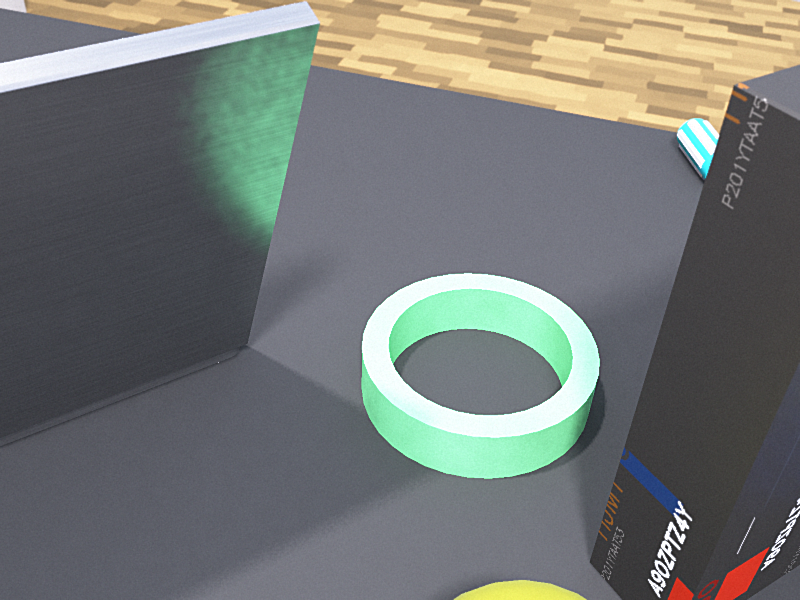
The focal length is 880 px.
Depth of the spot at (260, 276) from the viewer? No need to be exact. 33 centimeters
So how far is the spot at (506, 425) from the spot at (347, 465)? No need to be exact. 6 centimeters
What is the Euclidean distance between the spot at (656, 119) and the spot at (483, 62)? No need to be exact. 50 centimeters
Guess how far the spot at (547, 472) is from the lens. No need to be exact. 34 centimeters
